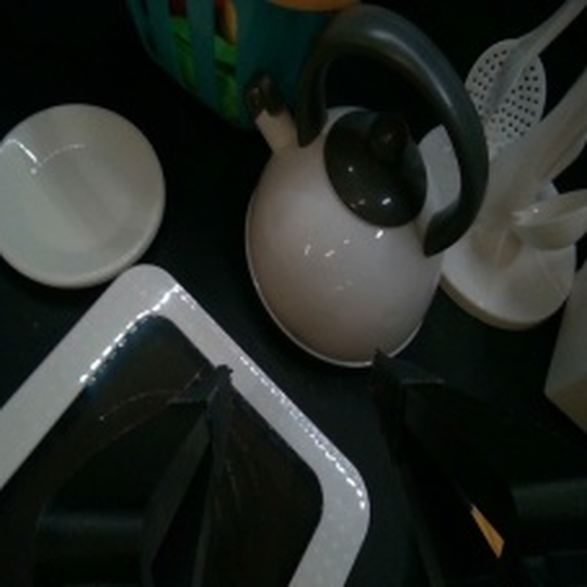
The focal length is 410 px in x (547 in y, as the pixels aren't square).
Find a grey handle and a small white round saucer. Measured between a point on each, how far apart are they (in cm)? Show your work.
Grey handle: at (458, 125), depth ≈ 16.9 cm
Small white round saucer: at (73, 190), depth ≈ 25.2 cm
Offset in the image plane ≈ 20.4 cm
Depth offset = 25.2 − 16.9 = 8.3 cm
Distance = √(offset in the image plane² + depth offset²) = √(20.4² + 8.3²) = 22.0 cm
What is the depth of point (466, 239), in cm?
28.9
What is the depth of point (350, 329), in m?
0.223
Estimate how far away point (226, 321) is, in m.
0.247
